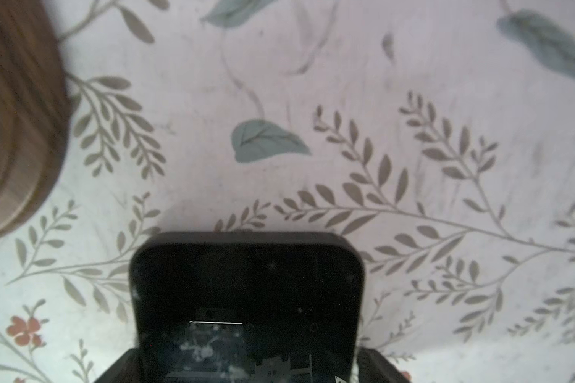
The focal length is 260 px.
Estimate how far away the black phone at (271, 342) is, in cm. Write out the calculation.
Real span ≈ 7.1 cm
Endpoints: (138, 342), (355, 342)
Apparent span = 355 - 138 = 217 px
Depth = focal length × real span / apparent span = 260 × 7.1 / 217 = 8.5 cm
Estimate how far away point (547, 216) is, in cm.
8.3
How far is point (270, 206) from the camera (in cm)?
8.1
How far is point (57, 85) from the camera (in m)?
0.067
